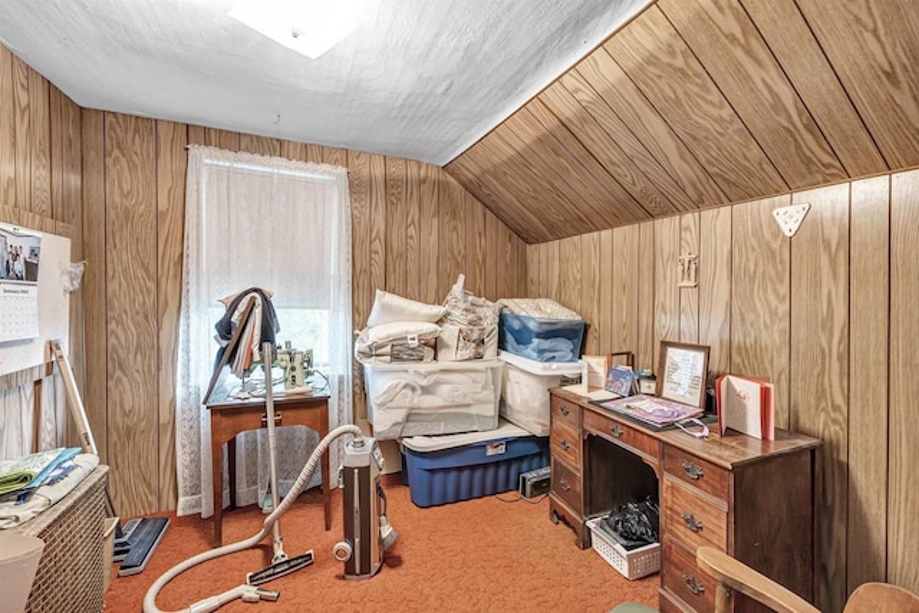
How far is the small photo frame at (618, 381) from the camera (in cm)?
219.7
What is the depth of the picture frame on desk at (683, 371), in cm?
194.2
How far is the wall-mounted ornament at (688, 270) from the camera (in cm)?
205.7
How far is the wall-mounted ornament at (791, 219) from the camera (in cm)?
164.3
